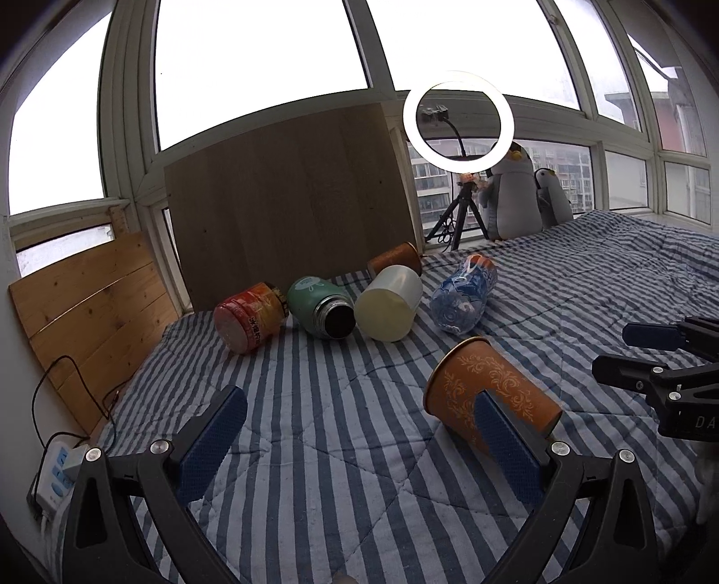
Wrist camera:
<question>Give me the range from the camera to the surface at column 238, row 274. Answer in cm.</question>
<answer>Depth: 58.1 cm.</answer>
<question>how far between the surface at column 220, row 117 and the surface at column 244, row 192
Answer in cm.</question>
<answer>Around 25.6 cm, point to point.</answer>
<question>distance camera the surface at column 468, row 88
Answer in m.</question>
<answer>Roughly 0.533 m from the viewpoint.</answer>
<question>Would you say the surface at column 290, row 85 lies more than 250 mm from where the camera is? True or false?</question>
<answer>True.</answer>
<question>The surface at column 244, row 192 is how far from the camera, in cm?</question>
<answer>Maybe 53.8 cm.</answer>
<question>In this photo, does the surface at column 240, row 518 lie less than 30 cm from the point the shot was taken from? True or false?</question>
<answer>True.</answer>
